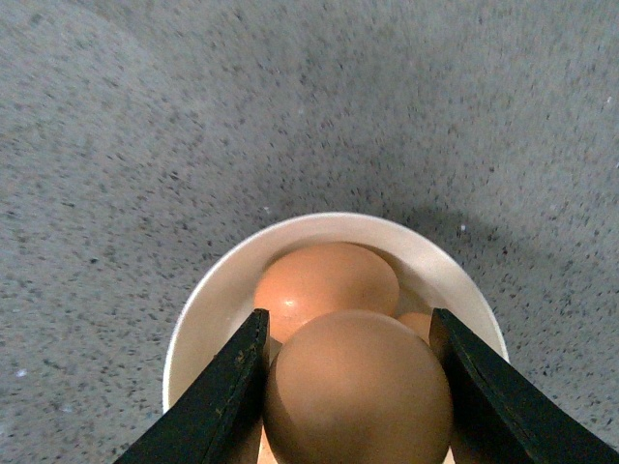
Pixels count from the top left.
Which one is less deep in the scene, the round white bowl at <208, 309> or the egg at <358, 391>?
egg
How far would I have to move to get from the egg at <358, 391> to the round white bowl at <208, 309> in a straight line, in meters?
0.085
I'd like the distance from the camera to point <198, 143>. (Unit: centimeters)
19.4
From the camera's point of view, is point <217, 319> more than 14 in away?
No.
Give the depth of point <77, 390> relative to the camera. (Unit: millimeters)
171
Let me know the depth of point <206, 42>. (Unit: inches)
8.1
